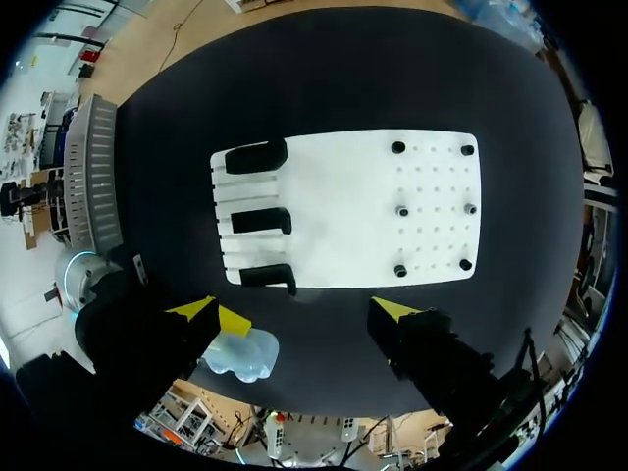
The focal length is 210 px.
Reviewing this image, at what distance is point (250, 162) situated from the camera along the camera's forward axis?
17.8 centimetres

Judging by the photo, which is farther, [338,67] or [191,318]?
[338,67]

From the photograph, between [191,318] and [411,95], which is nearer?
[191,318]

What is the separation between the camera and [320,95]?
0.588 feet

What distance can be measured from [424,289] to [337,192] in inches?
5.75

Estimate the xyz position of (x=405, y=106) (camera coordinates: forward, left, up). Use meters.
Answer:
(0.162, -0.104, 0.122)

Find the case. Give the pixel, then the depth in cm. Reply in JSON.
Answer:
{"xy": [239, 355], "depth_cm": 9.8}

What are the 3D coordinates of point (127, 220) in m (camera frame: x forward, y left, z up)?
(0.281, 0.319, 0.016)

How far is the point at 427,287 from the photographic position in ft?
0.638

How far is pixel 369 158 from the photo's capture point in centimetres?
17.8

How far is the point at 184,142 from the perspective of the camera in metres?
0.223

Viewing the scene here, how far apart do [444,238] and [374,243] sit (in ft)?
0.250

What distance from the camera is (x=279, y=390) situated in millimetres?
284

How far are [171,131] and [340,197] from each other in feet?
0.803

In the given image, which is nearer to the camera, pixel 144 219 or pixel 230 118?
pixel 230 118

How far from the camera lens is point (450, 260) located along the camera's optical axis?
6.96 inches

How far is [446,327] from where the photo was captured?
58 mm

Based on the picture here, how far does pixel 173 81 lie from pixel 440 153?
36.3 cm
